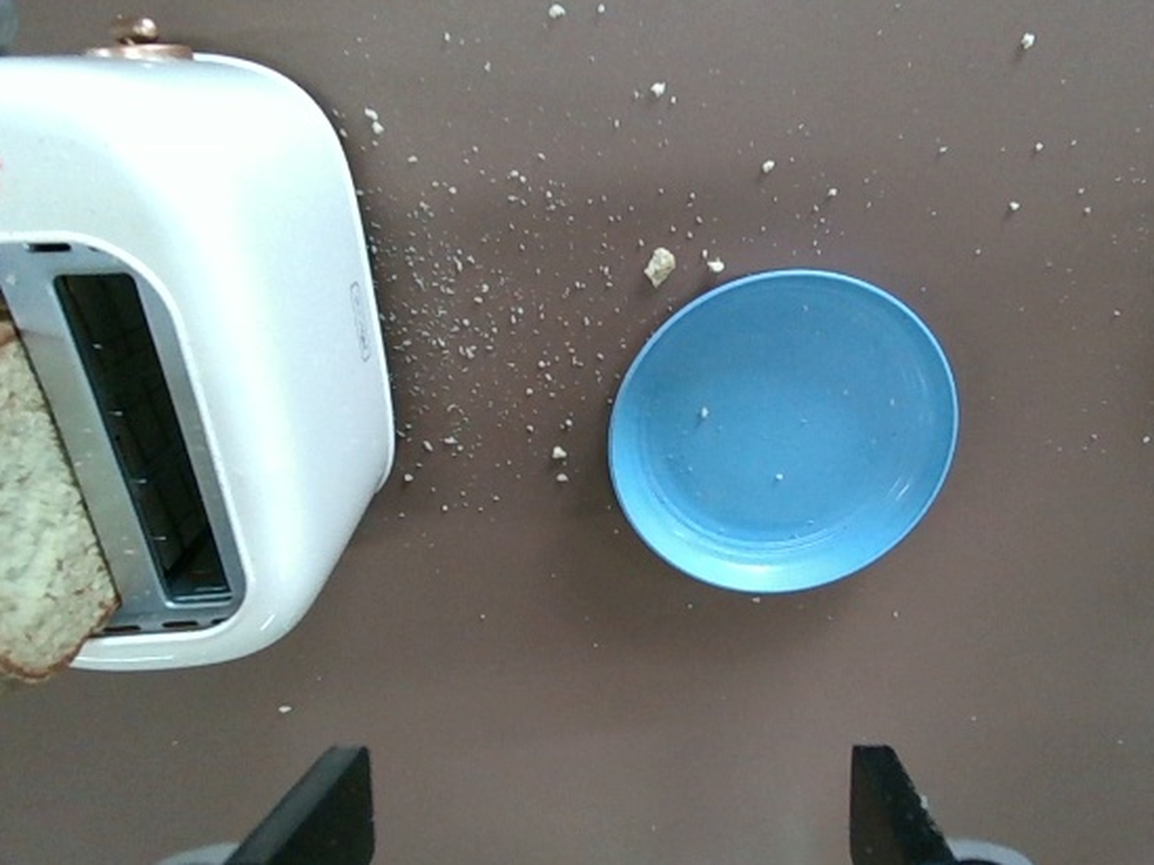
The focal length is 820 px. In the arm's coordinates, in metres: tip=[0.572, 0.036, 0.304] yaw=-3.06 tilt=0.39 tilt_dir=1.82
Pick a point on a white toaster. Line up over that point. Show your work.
White toaster: pixel (185, 343)
Going straight down, the gripper lands at: (603, 315)
Offset right in the image ≈ -0.136 m
Offset up in the image ≈ 0.046 m (measured in the arm's xy plane; from this camera angle, the point appears below the landing spot)
Image right, in the arm's axes = (cos(yaw), sin(yaw)) = (cos(-3.06), sin(-3.06)) = (-0.997, -0.082)
Image up, in the arm's axes = (-sin(yaw), cos(yaw)) = (0.082, -0.997)
Move = offset right × image right + offset up × image up = -0.136 × (-0.997, -0.082) + 0.046 × (0.082, -0.997) = (0.139, -0.035) m
New position = tip + move = (0.572, 0.036) + (0.139, -0.035) = (0.711, 0.001) m
Distance to move = √(0.139² + (-0.035)²) = 0.143 m
Lined up to begin with (within 0.02 m)? 0.143 ≥ 0.02, so no
